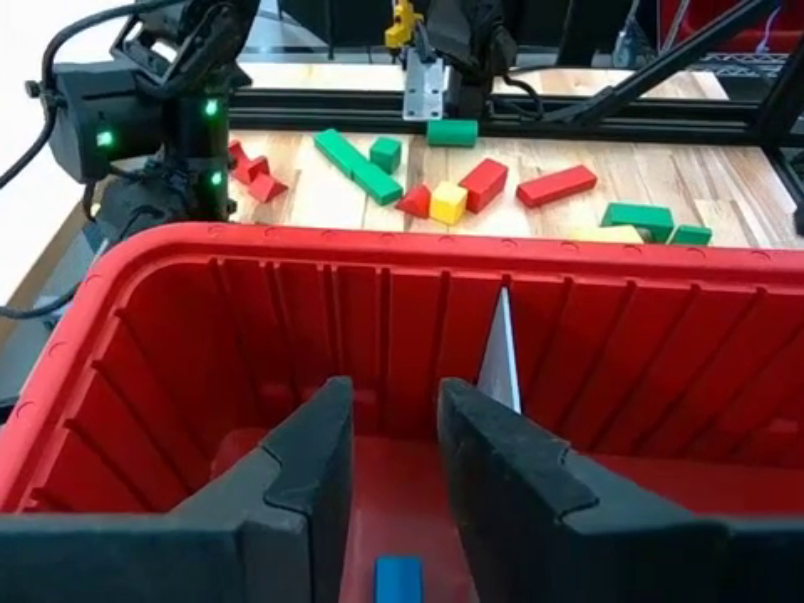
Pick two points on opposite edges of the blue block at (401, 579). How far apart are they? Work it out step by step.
Real size: about 2.8 cm
Edge pixels: (376, 579), (421, 579)
Size in pixels = 421 - 376 = 45 px
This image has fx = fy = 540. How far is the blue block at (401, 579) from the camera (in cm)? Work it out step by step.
Depth = focal length * real size / size in pixels = 540 * 2.8 / 45 = 33.6 cm
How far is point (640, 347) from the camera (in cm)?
31.1
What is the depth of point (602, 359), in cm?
32.1
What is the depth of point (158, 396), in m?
0.316
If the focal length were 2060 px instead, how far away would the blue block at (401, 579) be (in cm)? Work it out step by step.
Depth = focal length * real size / size in pixels = 2060 * 2.8 / 45 = 128.2 cm
